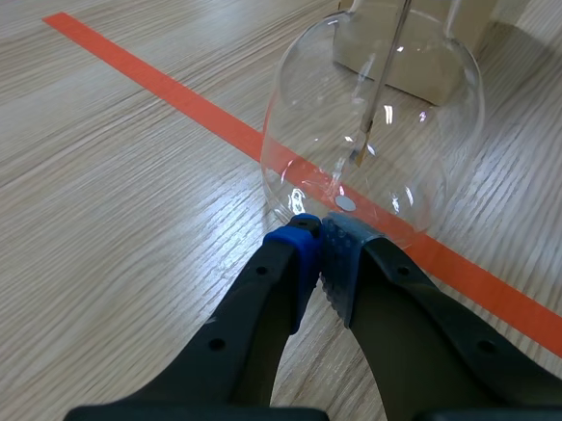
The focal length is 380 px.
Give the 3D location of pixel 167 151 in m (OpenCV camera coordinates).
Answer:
(-0.067, -0.035, 0.225)

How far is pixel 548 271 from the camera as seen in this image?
18.6 cm

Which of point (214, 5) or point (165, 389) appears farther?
point (214, 5)

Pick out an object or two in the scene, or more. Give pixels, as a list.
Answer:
- flask (375, 112)

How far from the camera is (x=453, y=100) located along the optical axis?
266mm

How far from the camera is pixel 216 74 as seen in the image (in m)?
0.274

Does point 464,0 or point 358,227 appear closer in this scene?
point 358,227

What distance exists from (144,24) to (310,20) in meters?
0.139

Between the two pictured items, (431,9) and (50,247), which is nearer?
(431,9)

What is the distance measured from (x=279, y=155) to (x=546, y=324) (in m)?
0.160

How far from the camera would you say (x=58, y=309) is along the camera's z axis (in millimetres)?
165

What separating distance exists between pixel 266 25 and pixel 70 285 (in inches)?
9.99

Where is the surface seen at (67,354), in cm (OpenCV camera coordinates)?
(-8.6, 5.8, 15.4)

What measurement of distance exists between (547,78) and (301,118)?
0.688 ft

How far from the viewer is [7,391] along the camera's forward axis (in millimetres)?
145

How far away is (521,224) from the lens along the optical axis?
7.99 inches

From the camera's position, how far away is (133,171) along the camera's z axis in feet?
0.704

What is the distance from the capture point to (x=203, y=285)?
174mm
